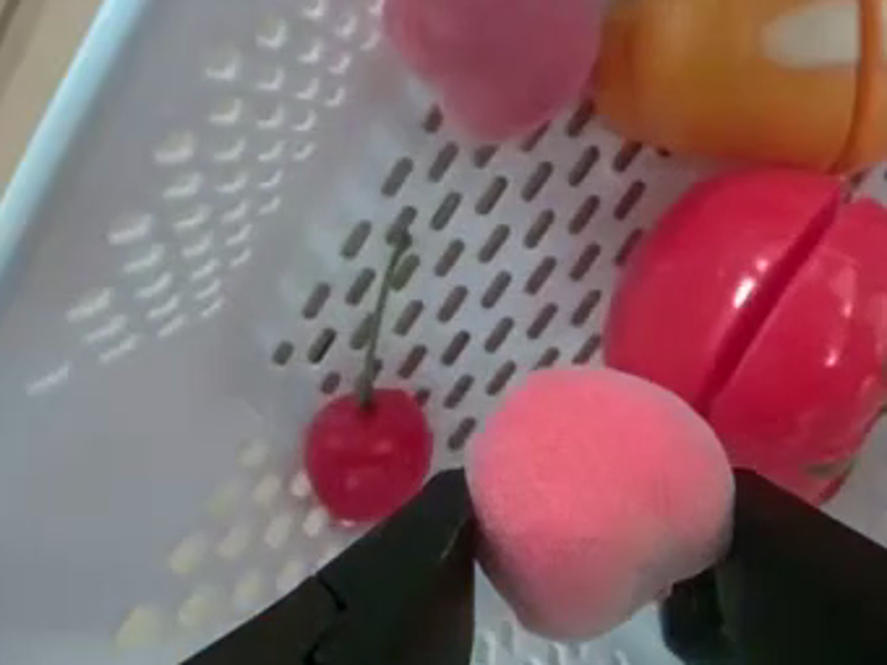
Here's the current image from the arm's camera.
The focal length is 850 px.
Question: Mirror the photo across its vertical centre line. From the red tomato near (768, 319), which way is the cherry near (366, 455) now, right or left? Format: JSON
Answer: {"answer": "right"}

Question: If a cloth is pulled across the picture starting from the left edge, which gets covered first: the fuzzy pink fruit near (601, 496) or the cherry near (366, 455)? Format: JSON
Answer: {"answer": "the cherry"}

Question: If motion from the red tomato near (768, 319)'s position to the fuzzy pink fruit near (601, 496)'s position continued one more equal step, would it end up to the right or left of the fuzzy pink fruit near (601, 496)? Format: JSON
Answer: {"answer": "left"}

